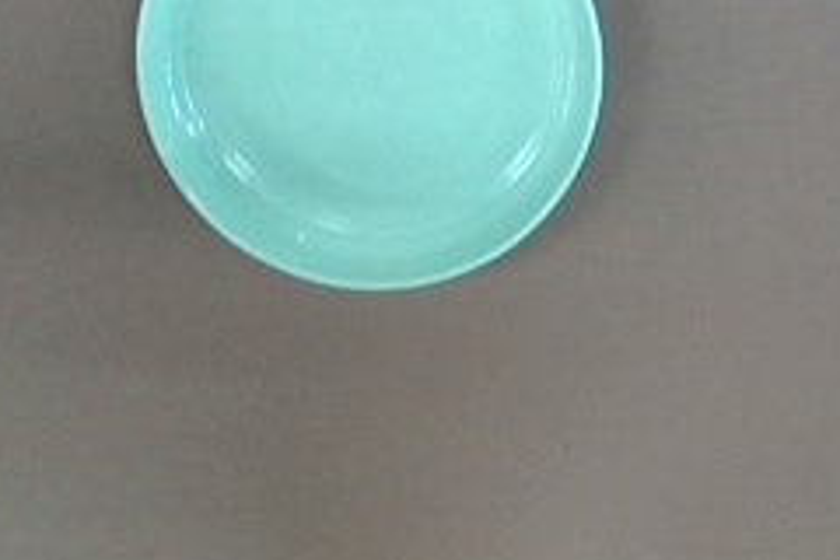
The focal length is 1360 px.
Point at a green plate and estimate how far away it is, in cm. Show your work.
Pixel: (365, 29)
Edges: (138, 63), (600, 63)
Apparent size = 600 - 138 = 462 px
Actual size: about 19.8 cm
Distance = focal length * actual size / apparent size = 1360 * 19.8 / 462 = 58.3 cm
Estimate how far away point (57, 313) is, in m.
0.641
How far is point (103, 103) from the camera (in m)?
0.610
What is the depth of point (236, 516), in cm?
67.1
